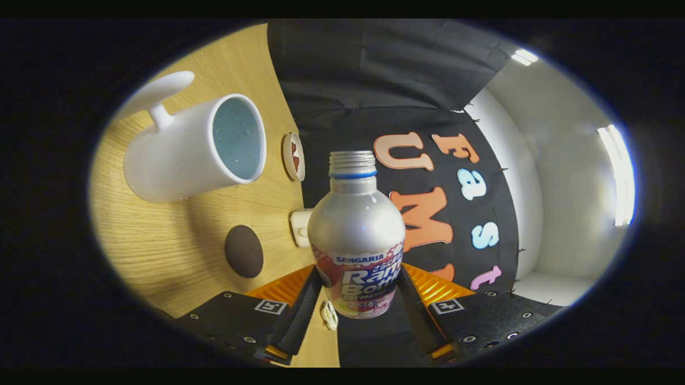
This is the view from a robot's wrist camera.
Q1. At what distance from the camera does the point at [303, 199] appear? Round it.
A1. Approximately 34in.

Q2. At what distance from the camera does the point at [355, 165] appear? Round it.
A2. Approximately 4in.

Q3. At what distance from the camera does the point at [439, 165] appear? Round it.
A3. Approximately 36in.

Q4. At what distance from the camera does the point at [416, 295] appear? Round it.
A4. Approximately 3in.

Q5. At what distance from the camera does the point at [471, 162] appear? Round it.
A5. Approximately 36in.

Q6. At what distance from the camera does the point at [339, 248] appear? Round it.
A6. Approximately 4in.

